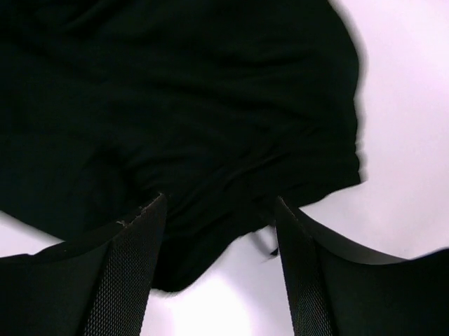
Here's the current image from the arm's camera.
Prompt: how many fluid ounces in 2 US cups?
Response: 16 fluid ounces

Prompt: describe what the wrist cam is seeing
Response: A piece of very dark, wrinkled cloth lies on a bright white surface with a slight pink-purple tint. Two black gripper fingers with ridged surfaces come in from the bottom corners, and the lower end of the cloth reaches between them.

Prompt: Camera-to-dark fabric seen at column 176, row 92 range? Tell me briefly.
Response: 28.7 cm from the camera.

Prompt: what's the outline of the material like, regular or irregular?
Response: Irregular, with curved and angled edges

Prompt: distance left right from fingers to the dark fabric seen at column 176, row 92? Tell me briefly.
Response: About 5.2 cm left, I think.

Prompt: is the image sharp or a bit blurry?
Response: A bit blurry, with dark areas lacking detail

